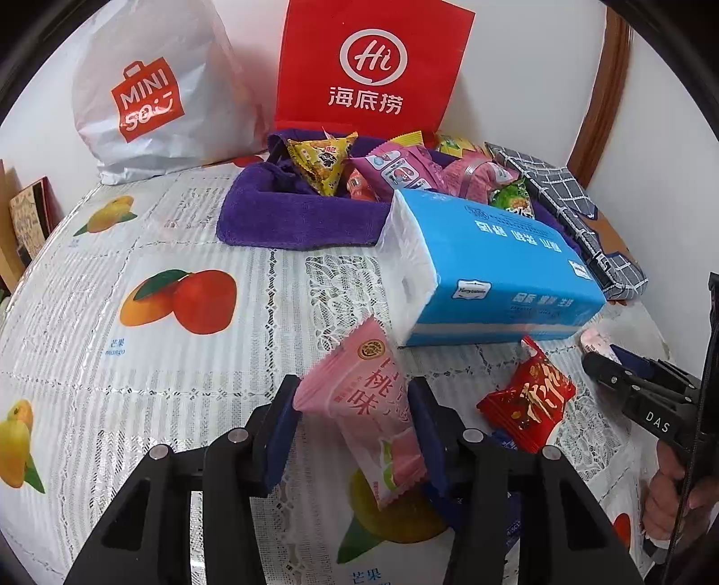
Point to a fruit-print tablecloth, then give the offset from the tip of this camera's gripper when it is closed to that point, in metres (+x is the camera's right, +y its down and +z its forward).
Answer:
(135, 337), offset (-0.126, -0.021, -0.009)

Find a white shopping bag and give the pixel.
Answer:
[148,90]

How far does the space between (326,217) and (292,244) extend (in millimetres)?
30

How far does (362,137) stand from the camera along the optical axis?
31.1 centimetres

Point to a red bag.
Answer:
[372,67]

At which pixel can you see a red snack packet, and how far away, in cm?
[528, 400], 11.7 cm

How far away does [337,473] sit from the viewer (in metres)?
0.10

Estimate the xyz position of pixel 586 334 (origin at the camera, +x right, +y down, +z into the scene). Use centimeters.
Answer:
(20.6, 1.9, 18.0)

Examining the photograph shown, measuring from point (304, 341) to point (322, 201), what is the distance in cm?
9.3

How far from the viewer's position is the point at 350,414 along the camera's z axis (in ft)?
0.32

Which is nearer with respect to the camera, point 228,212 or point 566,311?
point 566,311

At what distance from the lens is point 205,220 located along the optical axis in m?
0.20

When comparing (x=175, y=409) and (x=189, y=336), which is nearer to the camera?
(x=175, y=409)

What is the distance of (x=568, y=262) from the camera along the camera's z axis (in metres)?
0.14

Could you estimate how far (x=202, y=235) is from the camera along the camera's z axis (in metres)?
0.19

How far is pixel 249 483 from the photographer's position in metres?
0.06

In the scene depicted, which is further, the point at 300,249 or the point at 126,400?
the point at 300,249

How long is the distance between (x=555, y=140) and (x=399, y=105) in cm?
47.0

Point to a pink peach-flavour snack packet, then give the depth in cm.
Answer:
(364, 405), 9.9 cm

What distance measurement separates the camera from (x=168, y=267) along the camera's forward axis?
15.9 centimetres

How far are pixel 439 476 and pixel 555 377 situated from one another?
110mm

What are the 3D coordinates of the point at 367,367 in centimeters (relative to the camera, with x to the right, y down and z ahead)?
(0.5, 2.1, 10.5)
